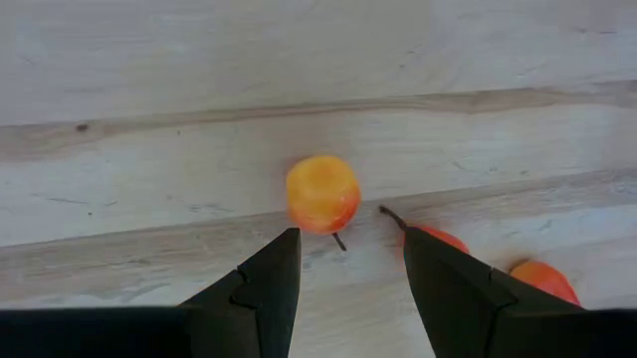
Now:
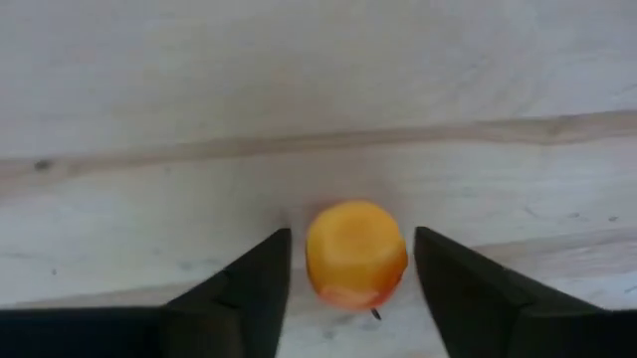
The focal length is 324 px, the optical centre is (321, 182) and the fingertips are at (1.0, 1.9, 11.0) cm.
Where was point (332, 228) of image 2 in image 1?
[306, 174]
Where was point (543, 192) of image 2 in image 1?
[469, 151]
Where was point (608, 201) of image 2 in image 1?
[519, 158]
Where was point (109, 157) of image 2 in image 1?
[134, 121]
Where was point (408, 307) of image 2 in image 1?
[369, 244]
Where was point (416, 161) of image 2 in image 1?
[368, 126]
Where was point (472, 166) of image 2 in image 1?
[412, 130]
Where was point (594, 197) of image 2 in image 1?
[508, 155]
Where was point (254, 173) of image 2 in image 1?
[244, 134]
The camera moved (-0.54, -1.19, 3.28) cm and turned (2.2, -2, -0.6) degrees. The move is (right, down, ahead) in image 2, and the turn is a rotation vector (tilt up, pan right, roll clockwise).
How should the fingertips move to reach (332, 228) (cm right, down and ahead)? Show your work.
In image 1: (306, 174)
Lens distortion: small
Corrected for the turn = (306, 174) rotated by (-2.2, 2, 0.6) degrees = (317, 186)
Parallax in y = 186 − 228 = -42 px
Pixels from centre = 186 − 182 = 4 px
Depth = (focal length × move down − pixels from centre × move ahead) ÷ parallax = (324 × (-1.19) − 4 × 3.28) ÷ (-42) = (-385.56 − 13.12) ÷ (-42) = -398.68 ÷ (-42) = 9.5 cm
Right of the camera = (x − centre x) × depth ÷ focal length = (332 − 321) × 9.5 ÷ 324 = 0.3 cm
Down from the camera = (y − centre y) × depth ÷ focal length = (228 − 182) × 9.5 ÷ 324 = 1.3 cm
Offset = (right, down, depth) − fingertips = (0.3, 1.3, 9.5) − (1.0, 1.9, 11.0) = (-0.7, -0.6, -1.5) cm
Between the fingers? maybe
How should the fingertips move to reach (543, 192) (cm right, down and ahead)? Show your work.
In image 1: (469, 151)
Lens distortion: small
Corrected for the turn = (469, 151) rotated by (-2.2, 2, 0.6) degrees = (483, 165)
Parallax in x = 483 − 543 = -60 px
Pixels from centre = 483 − 321 = 162 px
Depth = (focal length × move right − pixels from centre × move ahead) ÷ parallax = (324 × (-0.54) − 162 × 3.28) ÷ (-60) = (-174.96 − 531.36) ÷ (-60) = -706.32 ÷ (-60) = 11.8 cm
Right of the camera = (x − centre x) × depth ÷ focal length = (543 − 321) × 11.8 ÷ 324 = 8.1 cm
Down from the camera = (y − centre y) × depth ÷ focal length = (192 − 182) × 11.8 ÷ 324 = 0.4 cm
Offset = (right, down, depth) − fingertips = (8.1, 0.4, 11.8) − (1.0, 1.9, 11.0) = (7.1, -1.5, 0.8) cm
Between the fingers? no
